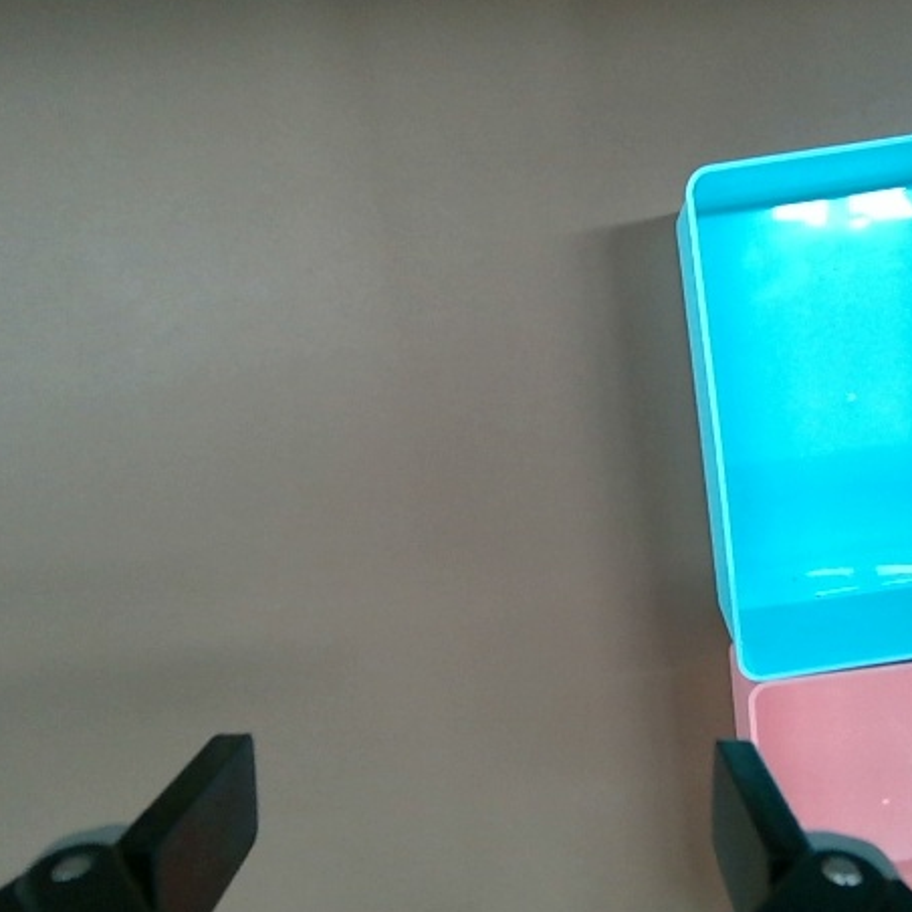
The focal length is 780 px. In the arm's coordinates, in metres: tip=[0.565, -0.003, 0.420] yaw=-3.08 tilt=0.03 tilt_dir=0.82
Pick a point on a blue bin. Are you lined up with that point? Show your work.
Blue bin: at (902, 636)
Going straight down, the gripper lands at: (537, 477)
Error right in the picture: about 0.237 m
Error up in the picture: about -0.097 m
Picture right, in the arm's axes = (cos(yaw), sin(yaw)) = (cos(-3.08), sin(-3.08)) = (-0.998, -0.062)
Picture up, in the arm's axes = (-sin(yaw), cos(yaw)) = (0.062, -0.998)
Move = error right * picture right + error up * picture up = 0.237 * (-0.998, -0.062) + (-0.097) * (0.062, -0.998) = (-0.243, 0.082) m
Goal = tip + move = (0.565, -0.003) + (-0.243, 0.082) = (0.322, 0.079) m
Distance to move = sqrt((-0.243)^2 + 0.082^2) = 0.256 m
Lined up (within 0.02 m)? 0.256 >= 0.02, so no
